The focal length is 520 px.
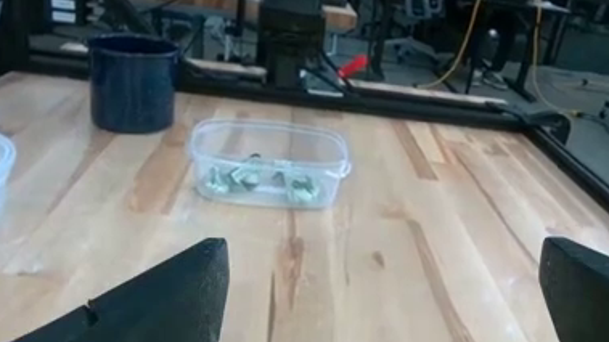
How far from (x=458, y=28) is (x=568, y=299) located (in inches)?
143.39

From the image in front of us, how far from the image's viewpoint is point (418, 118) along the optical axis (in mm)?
757

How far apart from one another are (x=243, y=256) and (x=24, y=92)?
0.42 m

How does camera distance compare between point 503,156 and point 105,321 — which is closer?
point 105,321

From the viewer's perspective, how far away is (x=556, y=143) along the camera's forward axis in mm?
697

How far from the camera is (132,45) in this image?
1.997 ft

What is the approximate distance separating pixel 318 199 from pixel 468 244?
0.14 meters

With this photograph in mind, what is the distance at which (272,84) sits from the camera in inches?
29.48

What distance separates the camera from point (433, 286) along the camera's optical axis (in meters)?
0.39

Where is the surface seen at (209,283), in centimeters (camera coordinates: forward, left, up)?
(9.5, 1.7, -2.0)

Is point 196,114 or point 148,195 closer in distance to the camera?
point 148,195

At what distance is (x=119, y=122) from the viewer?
0.58 m

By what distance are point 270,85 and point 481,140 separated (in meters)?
0.30

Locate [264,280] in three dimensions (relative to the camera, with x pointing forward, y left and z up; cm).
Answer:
(37.6, 2.8, -7.8)

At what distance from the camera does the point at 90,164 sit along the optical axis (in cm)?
50.5

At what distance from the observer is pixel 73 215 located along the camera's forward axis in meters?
0.42

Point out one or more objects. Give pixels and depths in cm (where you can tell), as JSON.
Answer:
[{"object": "squarish clear bin", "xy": [267, 159]}, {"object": "black mug", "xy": [135, 82], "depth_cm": 56.0}]

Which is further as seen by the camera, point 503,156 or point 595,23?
point 595,23
